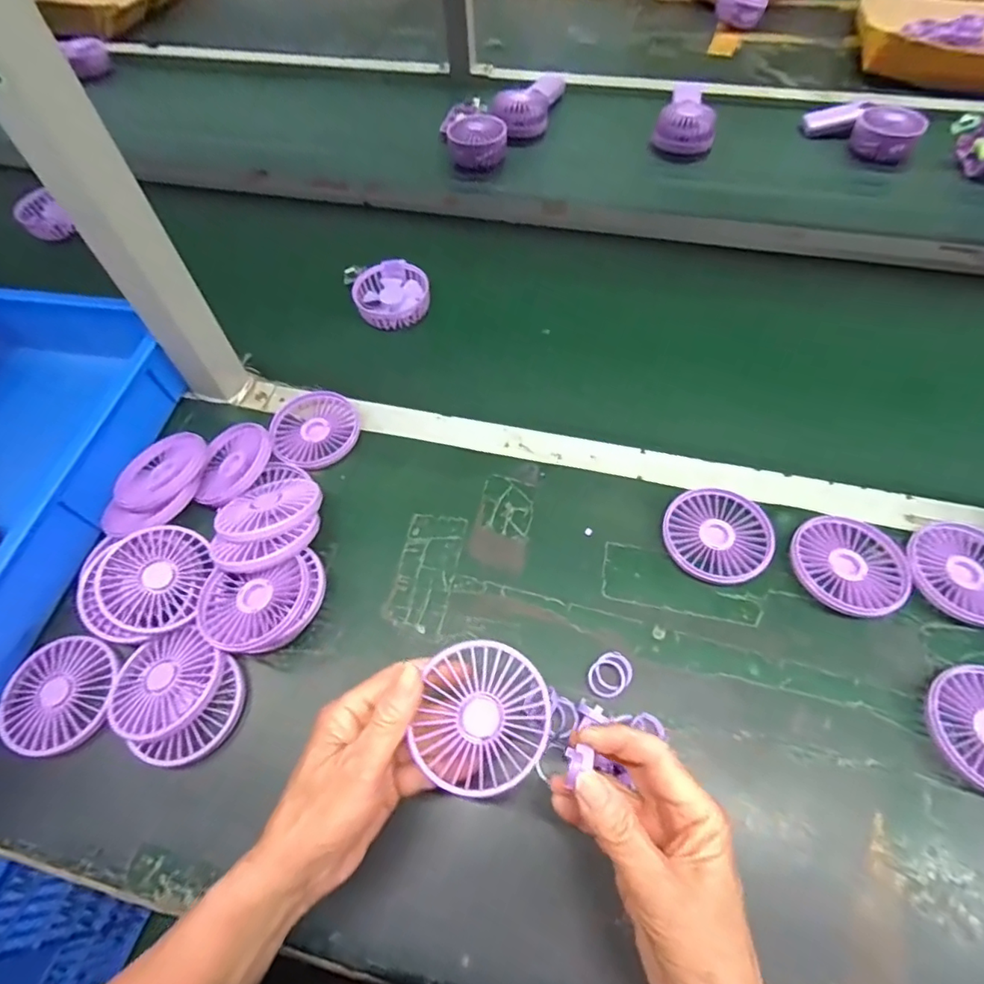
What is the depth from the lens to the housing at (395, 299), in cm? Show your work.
Opposite edges: (350, 294), (430, 294)
Actual span across the line of sight ≈ 9.6 cm
Span in pixels = 430 - 350 = 80 px
Focal length ≈ 540 px
Distance = focal length * actual span / span in pixels = 540 * 9.6 / 80 = 64.8 cm
